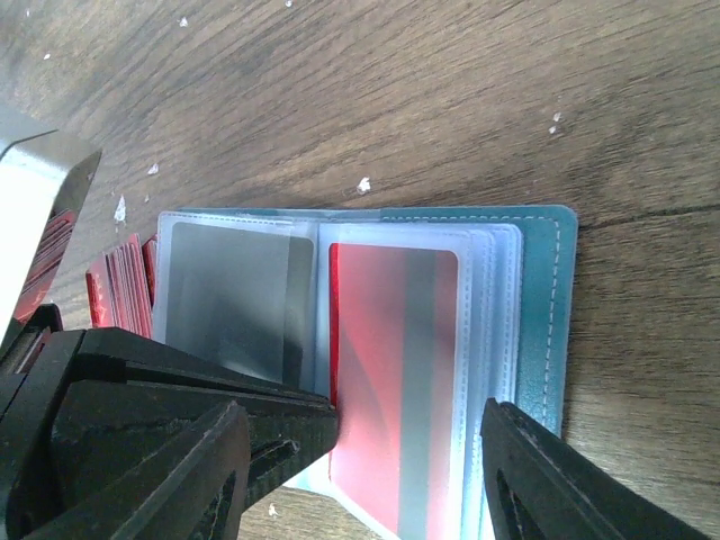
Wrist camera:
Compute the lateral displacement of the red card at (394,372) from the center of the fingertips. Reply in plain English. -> Something like 0.9 cm right.
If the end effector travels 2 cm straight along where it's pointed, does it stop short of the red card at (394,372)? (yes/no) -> Yes
